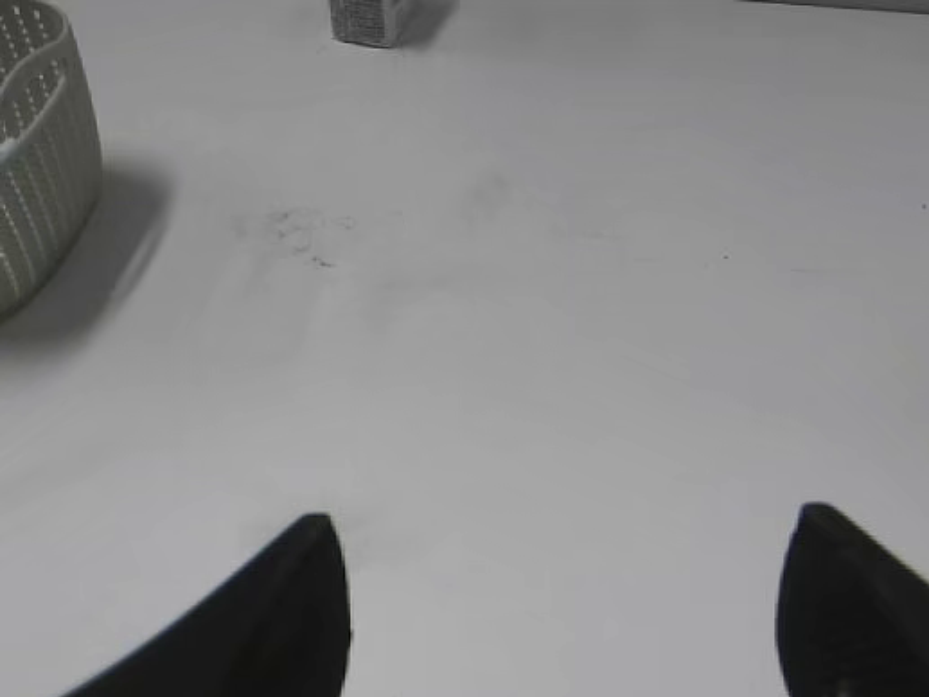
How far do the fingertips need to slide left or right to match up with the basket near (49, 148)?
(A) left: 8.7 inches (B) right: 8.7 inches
(A) left: 8.7 inches
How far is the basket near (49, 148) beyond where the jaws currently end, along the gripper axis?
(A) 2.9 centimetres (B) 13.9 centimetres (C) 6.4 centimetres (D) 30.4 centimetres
(D) 30.4 centimetres
